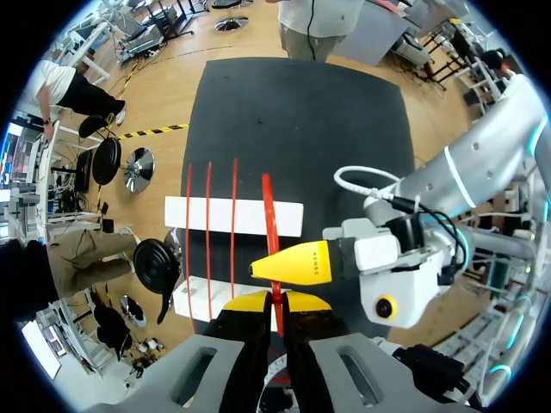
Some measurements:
As the crow flies, the box at <219, 213> to pixel <351, 145> is 37.7 cm.
In this image, the depth of the box at <219, 213> is roughly 32.9 cm.
Of pixel <387, 318> and pixel <164, 81>, the more remote from the camera is pixel <164, 81>.
Pixel <162, 175> appears at a camera distance of 117.2 cm.
From the viewpoint of this photo, pixel <178, 255> is 111.1 cm away.
Measured from the camera, pixel <173, 178> sits behind pixel <351, 145> by 73.2 cm.
The picture puts pixel <145, 224> at a depth of 117.9 cm.
